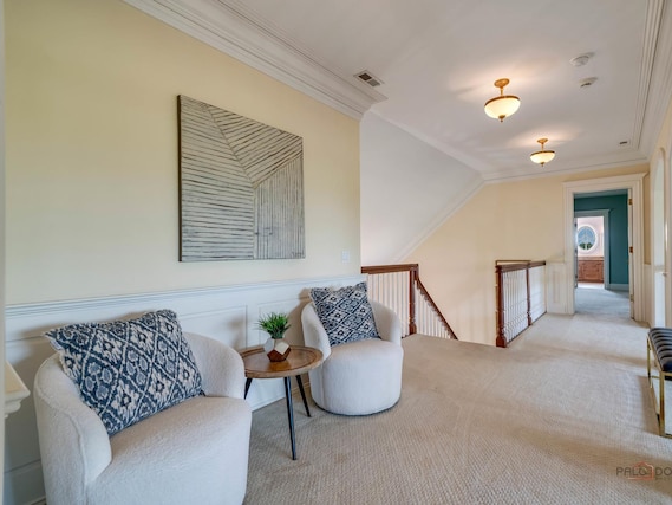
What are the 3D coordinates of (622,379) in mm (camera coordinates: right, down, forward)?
(2539, 1116, 2918)

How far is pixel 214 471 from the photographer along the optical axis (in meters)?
1.39

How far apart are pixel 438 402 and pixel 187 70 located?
2898 millimetres

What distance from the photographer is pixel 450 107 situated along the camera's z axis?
148 inches

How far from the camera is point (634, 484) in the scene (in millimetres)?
1646

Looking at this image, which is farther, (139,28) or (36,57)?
(139,28)

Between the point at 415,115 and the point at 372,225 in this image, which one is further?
the point at 372,225

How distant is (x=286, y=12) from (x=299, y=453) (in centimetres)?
278

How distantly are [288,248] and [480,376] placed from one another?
2.07 m

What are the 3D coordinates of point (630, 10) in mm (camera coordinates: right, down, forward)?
(1974, -1622, 2213)

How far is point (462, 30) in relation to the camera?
2443 mm

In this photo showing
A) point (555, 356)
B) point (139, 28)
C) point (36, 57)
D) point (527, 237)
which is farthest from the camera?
point (527, 237)

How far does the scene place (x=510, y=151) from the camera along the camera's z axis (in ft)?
17.7

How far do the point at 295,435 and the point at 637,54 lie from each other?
12.8 feet

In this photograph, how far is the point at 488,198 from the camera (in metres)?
6.76

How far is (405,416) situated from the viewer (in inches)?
93.6

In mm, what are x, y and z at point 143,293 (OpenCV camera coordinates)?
(-1093, 236, 2022)

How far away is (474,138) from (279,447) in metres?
4.55

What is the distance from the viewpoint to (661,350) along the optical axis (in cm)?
216

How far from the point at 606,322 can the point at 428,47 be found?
5.03 meters

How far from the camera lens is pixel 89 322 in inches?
72.3

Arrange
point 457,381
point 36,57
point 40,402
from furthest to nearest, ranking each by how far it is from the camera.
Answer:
point 457,381
point 36,57
point 40,402

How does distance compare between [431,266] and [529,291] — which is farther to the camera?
[431,266]
